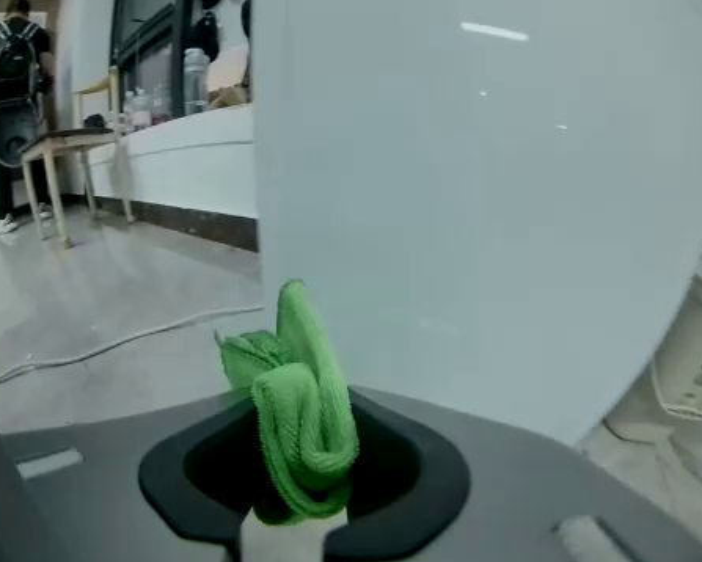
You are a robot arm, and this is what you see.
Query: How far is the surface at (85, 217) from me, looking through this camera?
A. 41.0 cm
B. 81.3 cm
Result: B. 81.3 cm
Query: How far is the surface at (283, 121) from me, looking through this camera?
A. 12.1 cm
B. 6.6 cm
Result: A. 12.1 cm
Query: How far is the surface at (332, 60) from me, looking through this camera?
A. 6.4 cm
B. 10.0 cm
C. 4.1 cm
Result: B. 10.0 cm
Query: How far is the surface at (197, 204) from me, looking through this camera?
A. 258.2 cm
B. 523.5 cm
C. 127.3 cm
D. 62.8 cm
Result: D. 62.8 cm
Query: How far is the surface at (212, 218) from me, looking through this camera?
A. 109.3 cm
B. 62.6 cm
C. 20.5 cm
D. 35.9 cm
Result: B. 62.6 cm
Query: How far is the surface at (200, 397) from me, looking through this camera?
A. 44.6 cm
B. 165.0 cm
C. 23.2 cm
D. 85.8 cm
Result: C. 23.2 cm
